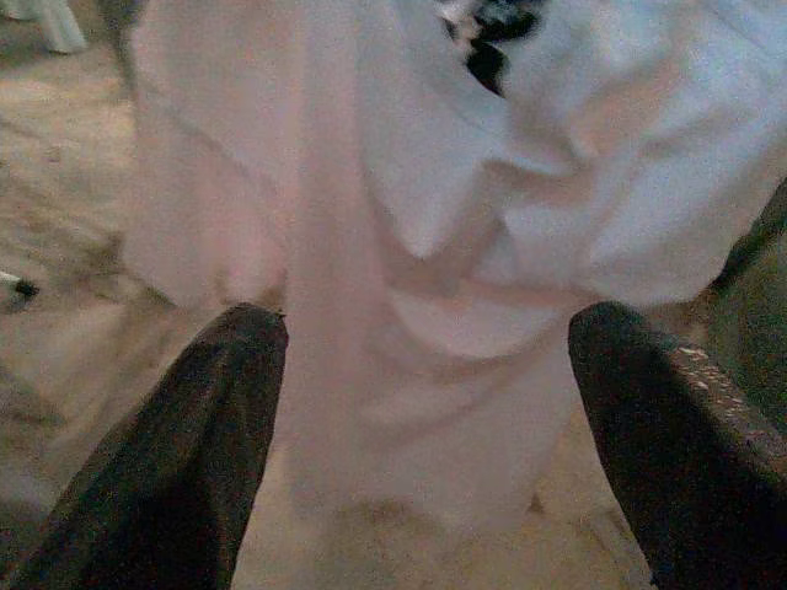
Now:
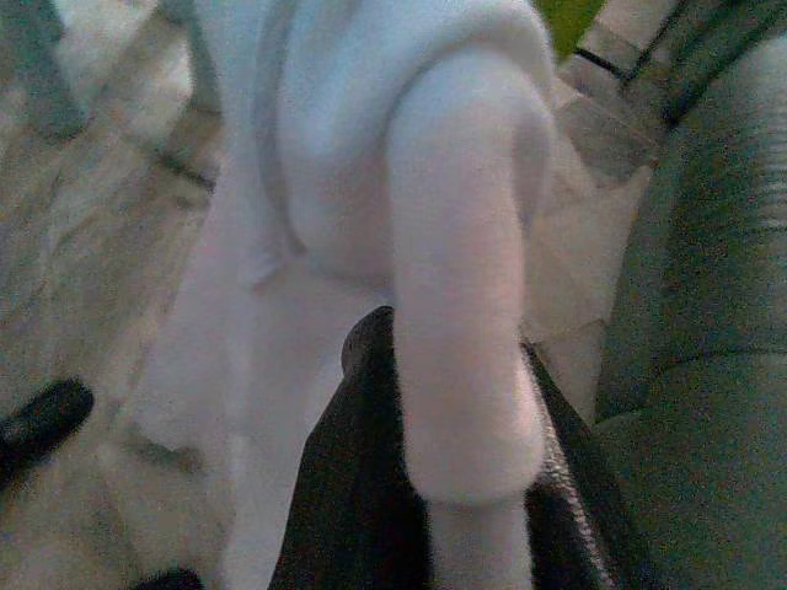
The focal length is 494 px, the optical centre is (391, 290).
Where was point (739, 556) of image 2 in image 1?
out of view
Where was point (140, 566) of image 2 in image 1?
out of view
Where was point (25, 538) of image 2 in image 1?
out of view
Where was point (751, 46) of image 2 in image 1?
out of view
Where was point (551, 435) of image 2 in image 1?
on the gripper
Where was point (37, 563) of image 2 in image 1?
out of view
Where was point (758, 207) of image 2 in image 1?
out of view
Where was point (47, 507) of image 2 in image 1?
out of view
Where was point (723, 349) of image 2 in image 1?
out of view
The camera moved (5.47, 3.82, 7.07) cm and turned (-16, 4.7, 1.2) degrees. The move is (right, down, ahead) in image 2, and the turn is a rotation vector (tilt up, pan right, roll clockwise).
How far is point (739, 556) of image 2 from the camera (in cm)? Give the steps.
In image 1: out of view, so can't triangulate
Estimated depth ≈ 37.8 cm
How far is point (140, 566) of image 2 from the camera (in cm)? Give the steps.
In image 1: out of view, so can't triangulate
Estimated depth ≈ 59.3 cm
